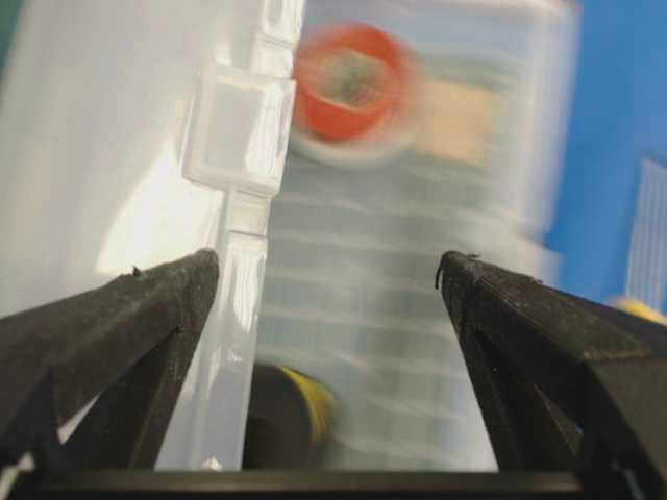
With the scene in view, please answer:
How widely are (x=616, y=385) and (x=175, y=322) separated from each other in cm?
8.7

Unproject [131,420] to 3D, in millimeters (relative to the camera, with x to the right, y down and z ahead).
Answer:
(-37, 34, 129)

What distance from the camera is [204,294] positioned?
16.0cm

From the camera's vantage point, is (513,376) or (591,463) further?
(513,376)

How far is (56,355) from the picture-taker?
9.4cm

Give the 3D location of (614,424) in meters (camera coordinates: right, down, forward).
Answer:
(0.039, 0.024, 0.088)

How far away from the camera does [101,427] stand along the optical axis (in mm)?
128

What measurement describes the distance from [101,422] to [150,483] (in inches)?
1.77

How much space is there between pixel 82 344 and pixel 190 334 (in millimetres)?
51

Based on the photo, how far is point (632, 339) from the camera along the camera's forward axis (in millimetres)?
101

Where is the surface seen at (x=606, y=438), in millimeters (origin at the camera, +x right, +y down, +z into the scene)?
(38, 26, 88)

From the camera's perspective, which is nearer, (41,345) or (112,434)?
(41,345)

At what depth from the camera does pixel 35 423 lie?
0.292ft

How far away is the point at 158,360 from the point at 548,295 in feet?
0.260

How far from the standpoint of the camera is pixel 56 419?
3.55 inches

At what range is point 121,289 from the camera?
12.9 centimetres

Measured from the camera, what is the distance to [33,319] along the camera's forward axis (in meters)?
0.110

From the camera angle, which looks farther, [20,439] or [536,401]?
[536,401]

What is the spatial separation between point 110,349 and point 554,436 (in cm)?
8.3

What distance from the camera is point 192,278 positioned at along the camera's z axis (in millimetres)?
148

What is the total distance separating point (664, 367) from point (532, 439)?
0.131 ft
